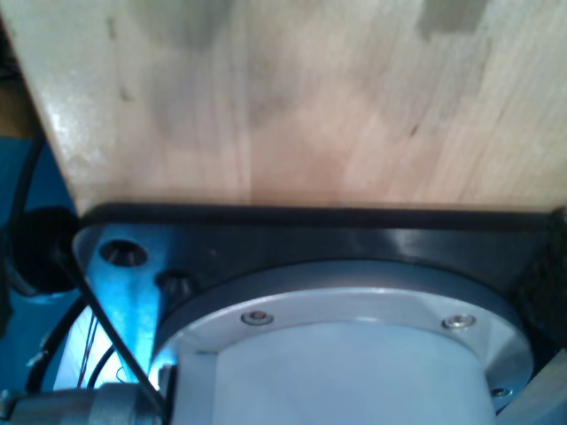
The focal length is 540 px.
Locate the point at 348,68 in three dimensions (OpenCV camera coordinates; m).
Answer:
(0.013, -0.028, 0.104)

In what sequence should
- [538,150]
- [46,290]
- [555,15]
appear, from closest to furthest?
[555,15] → [538,150] → [46,290]

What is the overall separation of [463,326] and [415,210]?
3.8cm

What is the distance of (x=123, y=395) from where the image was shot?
0.152m

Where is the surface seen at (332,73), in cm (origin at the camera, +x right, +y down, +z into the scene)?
(1.0, -2.8, 10.5)

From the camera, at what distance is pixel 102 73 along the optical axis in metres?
0.104

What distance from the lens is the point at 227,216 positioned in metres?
0.133

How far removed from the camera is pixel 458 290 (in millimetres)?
137

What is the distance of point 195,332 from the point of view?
5.81 inches

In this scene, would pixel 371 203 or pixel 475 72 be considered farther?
pixel 371 203

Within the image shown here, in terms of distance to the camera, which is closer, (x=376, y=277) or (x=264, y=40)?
(x=264, y=40)

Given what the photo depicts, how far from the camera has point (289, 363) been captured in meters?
0.135

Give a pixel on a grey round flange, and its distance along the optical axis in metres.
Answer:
[354,305], 0.139 metres

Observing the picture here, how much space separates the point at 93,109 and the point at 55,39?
0.016m

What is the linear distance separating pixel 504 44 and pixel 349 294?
66 mm

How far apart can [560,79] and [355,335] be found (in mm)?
74

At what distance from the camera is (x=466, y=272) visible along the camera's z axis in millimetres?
145

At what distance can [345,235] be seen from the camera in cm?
13.3
